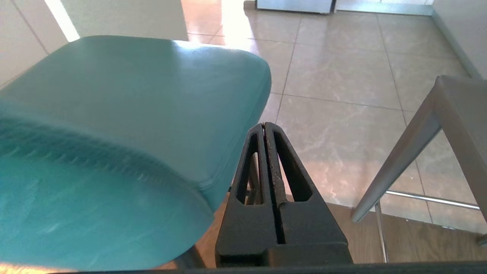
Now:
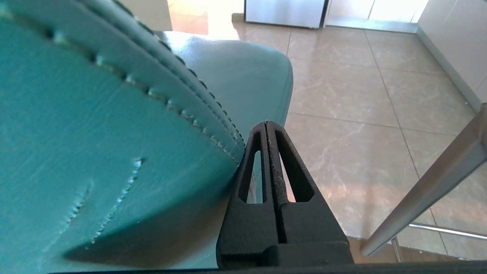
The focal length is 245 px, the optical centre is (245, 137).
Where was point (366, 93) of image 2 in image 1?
[371, 76]
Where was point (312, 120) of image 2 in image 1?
[316, 103]
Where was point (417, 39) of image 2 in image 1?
[432, 22]
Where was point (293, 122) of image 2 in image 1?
[298, 104]
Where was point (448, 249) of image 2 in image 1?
[434, 219]
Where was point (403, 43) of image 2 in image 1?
[416, 26]
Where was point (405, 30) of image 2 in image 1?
[419, 13]
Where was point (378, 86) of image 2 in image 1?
[384, 70]
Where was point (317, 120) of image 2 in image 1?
[320, 102]
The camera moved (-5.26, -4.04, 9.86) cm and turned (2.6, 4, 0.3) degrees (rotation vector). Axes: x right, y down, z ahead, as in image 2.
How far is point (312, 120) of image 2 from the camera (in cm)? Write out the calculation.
In image 1: (316, 103)
Lens distortion: small
Without the rotation = (316, 103) rotated by (-2.6, -4, -0.3) degrees = (297, 114)
Shift in x = 297 - 312 = -15 px
Pixels from centre = 297 - 245 = 52 px
Depth = (focal length * move right - pixels from centre * move ahead) / shift = (245 * (-5.26) - 52 * 9.86) / (-15) = (-1288.7 - 512.72) / (-15) = -1801.42 / (-15) = 120.1 cm
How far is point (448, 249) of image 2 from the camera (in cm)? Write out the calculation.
In image 1: (434, 219)
Lens distortion: small
Without the rotation = (434, 219) rotated by (-2.6, -4, -0.3) degrees = (411, 226)
Shift in x = 411 - 448 = -37 px
Pixels from centre = 411 - 245 = 166 px
Depth = (focal length * move right - pixels from centre * move ahead) / shift = (245 * (-5.26) - 166 * 9.86) / (-37) = (-1288.7 - 1636.76) / (-37) = -2925.46 / (-37) = 79.1 cm
